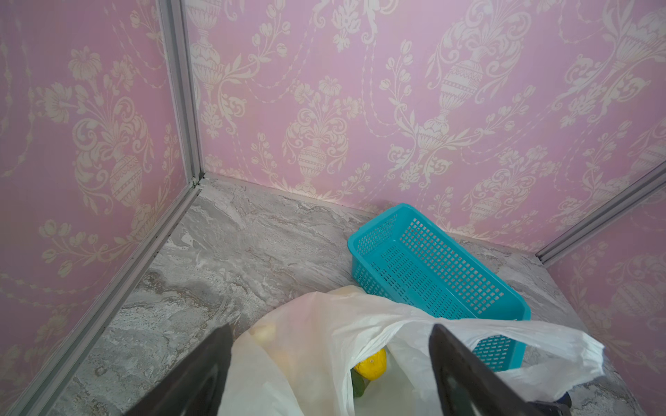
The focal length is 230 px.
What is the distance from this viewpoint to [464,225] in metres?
0.783

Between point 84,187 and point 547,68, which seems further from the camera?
point 547,68

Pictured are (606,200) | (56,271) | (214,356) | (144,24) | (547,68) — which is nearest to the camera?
(214,356)

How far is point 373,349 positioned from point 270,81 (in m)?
0.534

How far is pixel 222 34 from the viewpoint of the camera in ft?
1.596

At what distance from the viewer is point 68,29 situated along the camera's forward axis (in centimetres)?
29.6

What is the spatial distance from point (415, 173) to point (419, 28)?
324 millimetres

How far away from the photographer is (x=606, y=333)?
0.656 m

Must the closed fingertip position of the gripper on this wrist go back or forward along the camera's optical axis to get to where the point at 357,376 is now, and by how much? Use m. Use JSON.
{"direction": "forward", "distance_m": 0.295}

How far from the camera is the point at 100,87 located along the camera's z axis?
356mm

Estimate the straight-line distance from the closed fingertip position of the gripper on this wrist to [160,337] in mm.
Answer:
434

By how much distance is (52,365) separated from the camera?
35.3 centimetres

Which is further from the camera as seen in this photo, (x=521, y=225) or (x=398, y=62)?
(x=521, y=225)

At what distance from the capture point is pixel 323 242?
0.612 meters

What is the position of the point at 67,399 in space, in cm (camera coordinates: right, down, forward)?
(-35.4, 24.6, 31.3)

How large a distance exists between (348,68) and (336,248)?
1.312 ft

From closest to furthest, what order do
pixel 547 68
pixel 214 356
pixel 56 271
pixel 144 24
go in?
pixel 214 356 → pixel 56 271 → pixel 144 24 → pixel 547 68

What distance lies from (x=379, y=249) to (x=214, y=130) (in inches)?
21.01

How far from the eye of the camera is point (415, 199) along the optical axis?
72.5 cm

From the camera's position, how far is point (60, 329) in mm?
379

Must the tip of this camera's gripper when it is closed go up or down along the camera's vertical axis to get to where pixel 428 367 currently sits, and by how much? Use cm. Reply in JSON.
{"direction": "down", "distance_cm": 16.3}

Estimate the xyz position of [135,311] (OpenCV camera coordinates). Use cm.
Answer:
(-33.6, 17.3, 40.2)

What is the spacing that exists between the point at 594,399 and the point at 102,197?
105.6 cm

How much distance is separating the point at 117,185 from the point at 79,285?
0.167 meters

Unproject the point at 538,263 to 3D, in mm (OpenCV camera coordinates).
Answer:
(704, 188, 788)

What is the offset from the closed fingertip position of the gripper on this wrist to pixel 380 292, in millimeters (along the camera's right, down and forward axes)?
(102, 119, 384)

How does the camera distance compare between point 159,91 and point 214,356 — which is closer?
point 214,356
